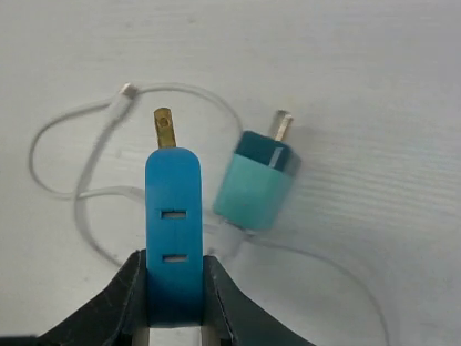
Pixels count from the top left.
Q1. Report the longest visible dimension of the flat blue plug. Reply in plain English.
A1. The actual length of the flat blue plug is close to 5.3 cm.

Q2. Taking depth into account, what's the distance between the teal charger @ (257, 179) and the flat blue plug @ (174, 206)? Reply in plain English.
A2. The teal charger and the flat blue plug sit about 9.1 cm from each other.

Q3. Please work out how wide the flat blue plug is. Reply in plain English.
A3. The width across the flat blue plug works out to 1.6 cm.

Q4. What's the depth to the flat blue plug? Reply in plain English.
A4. The camera sees the flat blue plug at a depth of 12.7 cm.

